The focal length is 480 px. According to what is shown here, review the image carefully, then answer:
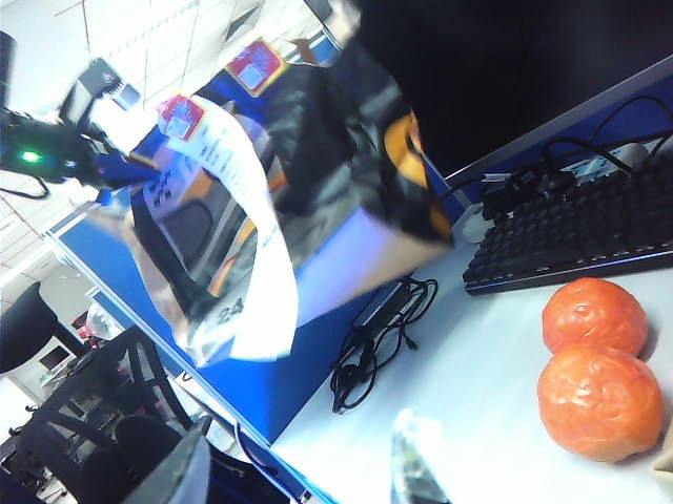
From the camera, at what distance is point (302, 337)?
0.79 meters

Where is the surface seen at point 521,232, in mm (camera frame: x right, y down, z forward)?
(229, -23, 614)

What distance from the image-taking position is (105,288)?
688mm

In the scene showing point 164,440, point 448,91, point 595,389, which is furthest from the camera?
point 164,440

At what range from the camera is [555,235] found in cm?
54.9

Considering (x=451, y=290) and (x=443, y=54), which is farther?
(x=451, y=290)

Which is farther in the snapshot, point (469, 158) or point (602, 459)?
point (469, 158)

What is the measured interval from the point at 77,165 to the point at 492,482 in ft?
1.51

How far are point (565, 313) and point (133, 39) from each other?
441.0 cm

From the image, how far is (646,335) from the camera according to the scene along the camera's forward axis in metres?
0.37

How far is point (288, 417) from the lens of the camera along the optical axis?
2.522 ft

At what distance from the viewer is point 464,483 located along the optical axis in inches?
15.91

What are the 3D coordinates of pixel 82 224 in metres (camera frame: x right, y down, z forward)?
(-0.371, -0.038, 0.686)

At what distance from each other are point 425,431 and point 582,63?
0.40 meters

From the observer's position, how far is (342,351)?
0.80 meters

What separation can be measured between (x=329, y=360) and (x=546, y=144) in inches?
18.57

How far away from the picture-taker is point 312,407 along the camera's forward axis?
2.454 feet

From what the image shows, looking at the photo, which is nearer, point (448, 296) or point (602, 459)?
point (602, 459)

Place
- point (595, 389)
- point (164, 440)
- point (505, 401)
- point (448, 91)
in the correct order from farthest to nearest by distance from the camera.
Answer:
point (164, 440), point (448, 91), point (505, 401), point (595, 389)

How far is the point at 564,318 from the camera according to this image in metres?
0.38

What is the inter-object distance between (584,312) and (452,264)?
0.43m

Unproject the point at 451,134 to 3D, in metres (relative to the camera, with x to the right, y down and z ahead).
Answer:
(0.140, -0.149, 0.615)

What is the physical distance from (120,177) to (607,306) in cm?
46.1
